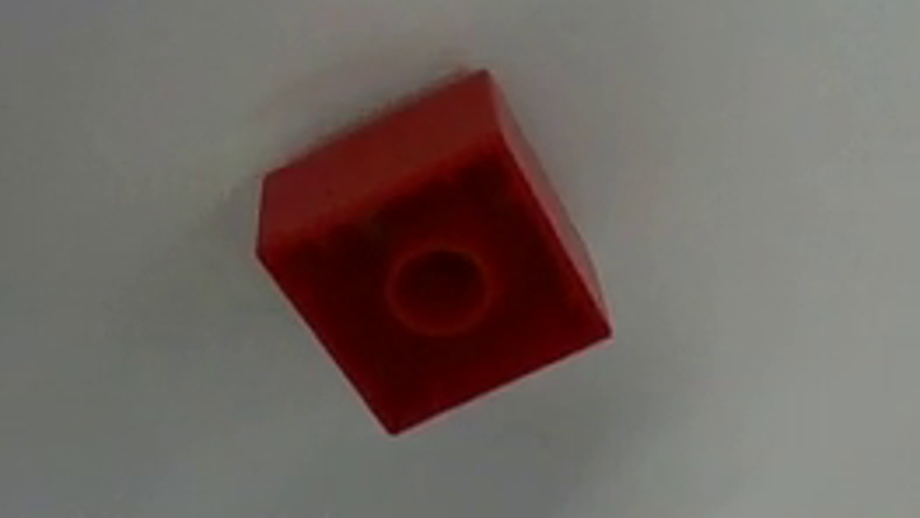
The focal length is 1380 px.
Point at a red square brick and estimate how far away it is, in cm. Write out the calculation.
Location: (418, 236)
Edge pixels: (355, 126), (493, 386)
Apparent size = sqrt((493 - 355)^2 + (386 - 126)^2) = 294 px
Real size: about 3.6 cm
Depth = focal length * real size / apparent size = 1380 * 3.6 / 294 = 16.9 cm
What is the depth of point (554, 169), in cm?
18.1
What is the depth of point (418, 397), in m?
0.173
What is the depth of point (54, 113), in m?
0.165
